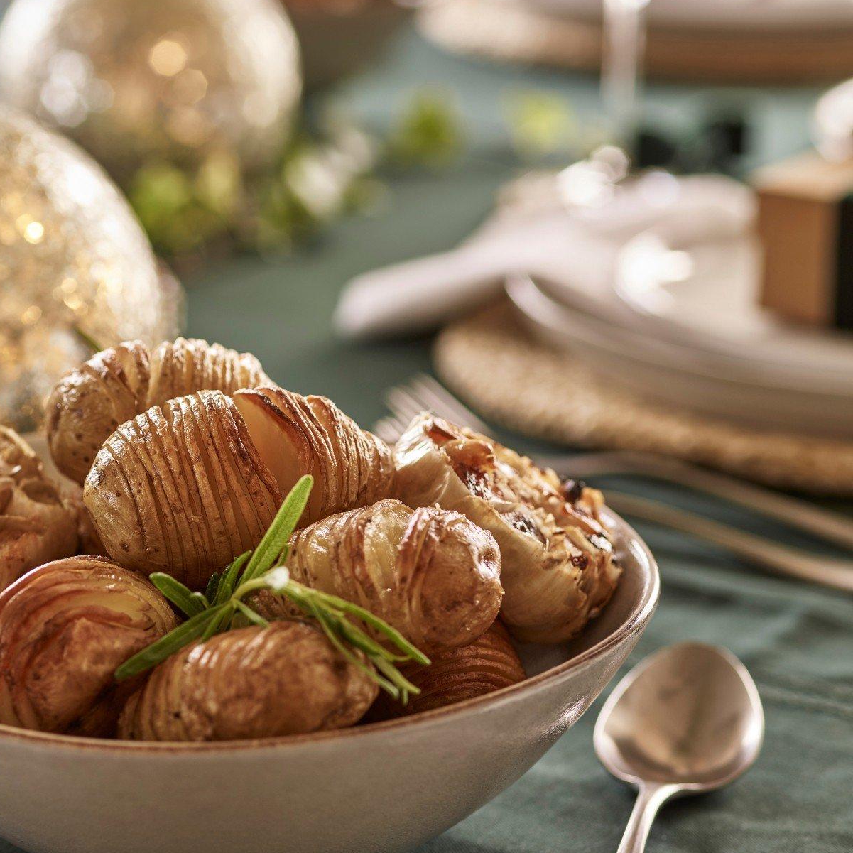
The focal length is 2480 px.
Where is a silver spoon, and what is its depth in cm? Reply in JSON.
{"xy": [663, 764], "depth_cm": 62.7}
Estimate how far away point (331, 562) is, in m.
0.55
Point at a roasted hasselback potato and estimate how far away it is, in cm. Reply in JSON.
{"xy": [224, 476], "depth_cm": 56.1}
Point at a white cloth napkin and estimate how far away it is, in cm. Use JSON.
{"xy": [532, 246], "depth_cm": 90.0}
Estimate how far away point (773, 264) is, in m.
0.85
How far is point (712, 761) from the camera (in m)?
0.63
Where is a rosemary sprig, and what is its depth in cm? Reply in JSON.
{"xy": [274, 578], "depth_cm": 53.1}
